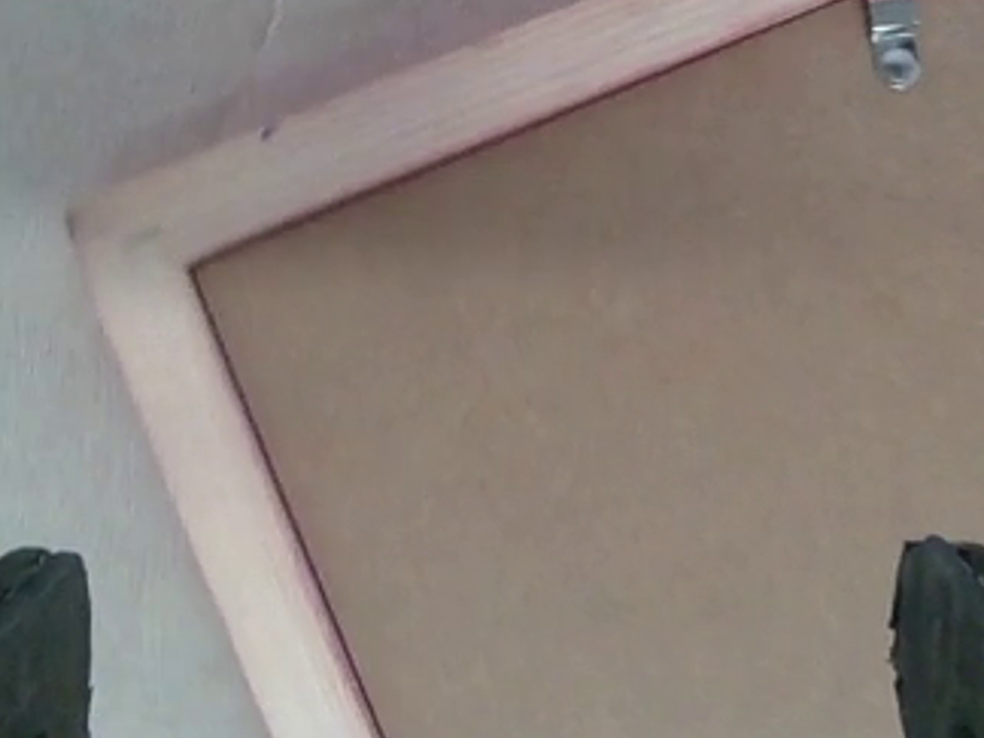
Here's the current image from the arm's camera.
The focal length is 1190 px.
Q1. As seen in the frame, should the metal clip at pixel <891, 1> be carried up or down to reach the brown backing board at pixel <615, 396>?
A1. down

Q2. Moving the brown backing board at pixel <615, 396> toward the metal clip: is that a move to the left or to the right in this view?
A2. right

